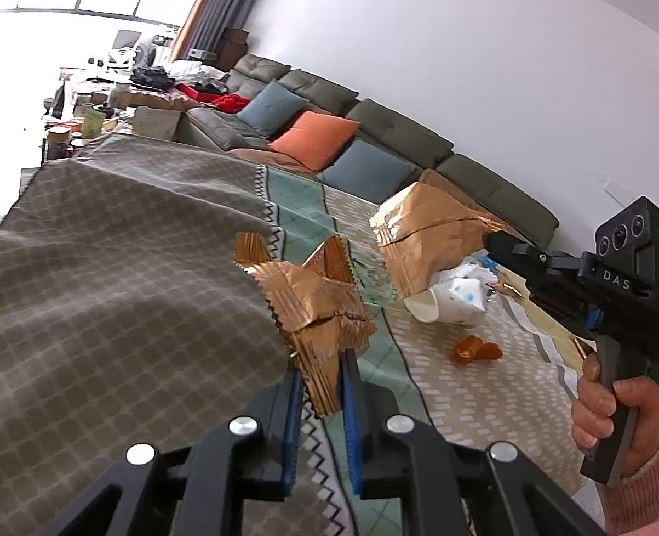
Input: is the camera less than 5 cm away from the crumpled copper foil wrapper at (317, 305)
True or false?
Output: False.
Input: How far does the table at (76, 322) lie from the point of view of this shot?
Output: 13.1 cm.
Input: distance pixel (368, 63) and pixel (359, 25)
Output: Best guess: 39.9 cm.
